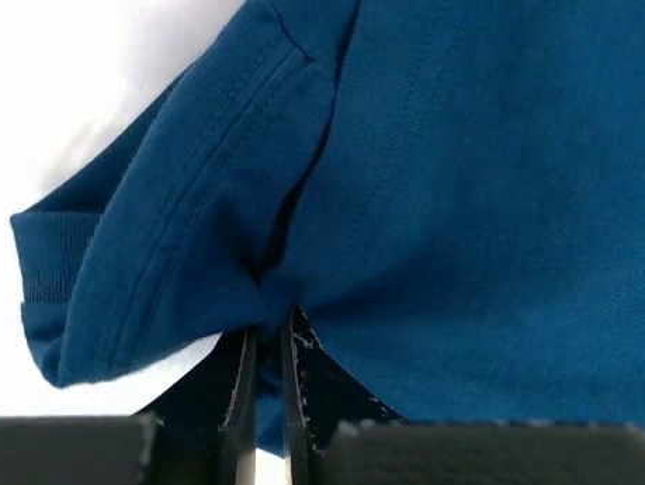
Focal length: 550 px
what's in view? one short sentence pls A blue fabric garment, dark gripper fingers and a white surface.
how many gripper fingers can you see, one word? Two
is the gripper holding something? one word Yes
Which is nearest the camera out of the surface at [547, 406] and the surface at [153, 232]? The surface at [153, 232] is closest.
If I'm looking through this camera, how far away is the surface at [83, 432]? 3.2 cm from the camera.
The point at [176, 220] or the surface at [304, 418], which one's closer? That would be the surface at [304, 418].
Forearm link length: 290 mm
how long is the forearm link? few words 290 mm
